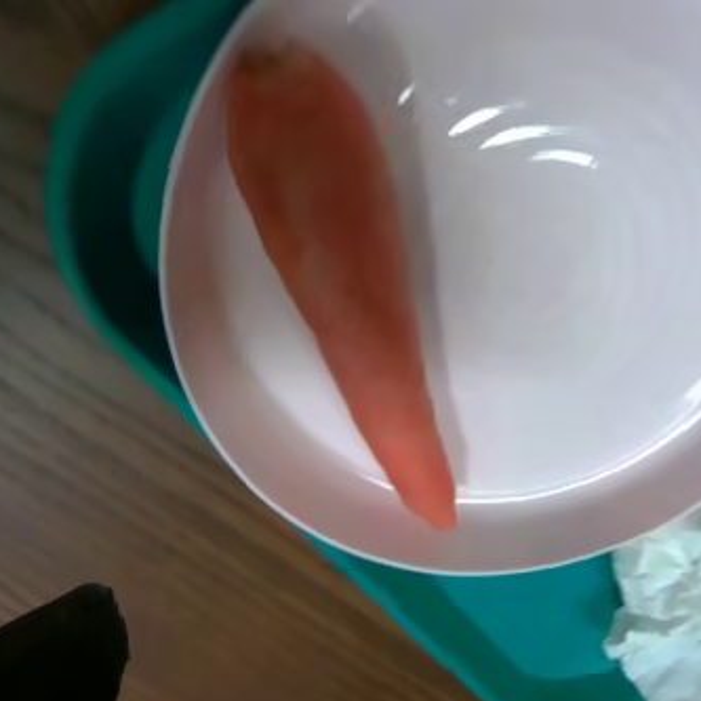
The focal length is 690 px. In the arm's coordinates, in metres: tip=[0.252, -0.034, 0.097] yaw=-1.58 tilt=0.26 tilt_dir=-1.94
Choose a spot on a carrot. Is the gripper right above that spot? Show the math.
Carrot: pixel (337, 274)
Going straight down, the gripper lands at: (366, 358)
Error right in the picture ≈ -0.005 m
Error up in the picture ≈ 0.022 m
Picture right, in the arm's axes = (cos(yaw), sin(yaw)) = (cos(-1.58), sin(-1.58)) = (-0.009, -1.000)
Picture up, in the arm's axes = (-sin(yaw), cos(yaw)) = (1.000, -0.009)
Move = error right × picture right + error up × picture up = -0.005 × (-0.009, -1.000) + 0.022 × (1.000, -0.009) = (0.022, 0.005) m
Goal = tip + move = (0.252, -0.034) + (0.022, 0.005) = (0.274, -0.029) m
Distance to move = √(0.022² + 0.005²) = 0.023 m
Lined up (within 0.02 m)? 0.023 ≥ 0.02, so no
